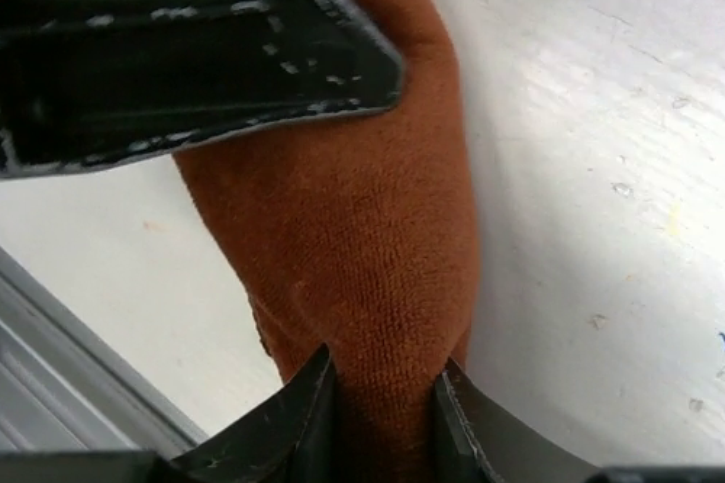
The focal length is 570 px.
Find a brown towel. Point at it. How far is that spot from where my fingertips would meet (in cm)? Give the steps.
Where the fingertips would meet: at (384, 359), depth ≈ 14.9 cm
Brown towel: at (341, 222), depth ≈ 12.5 cm
Forward = object depth − fingertip depth = 12.5 − 14.9 = -2.4 cm
Right of the fingertips ≈ -0.9 cm
Down from the fingertips ≈ -3.3 cm
Straight-line distance = √(forward² + right² + down²) = √((-2.4)² + (-0.9)² + (-3.3)²) = 4.2 cm
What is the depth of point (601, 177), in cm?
15.3
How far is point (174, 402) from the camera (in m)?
0.221
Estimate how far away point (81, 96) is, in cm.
10.0
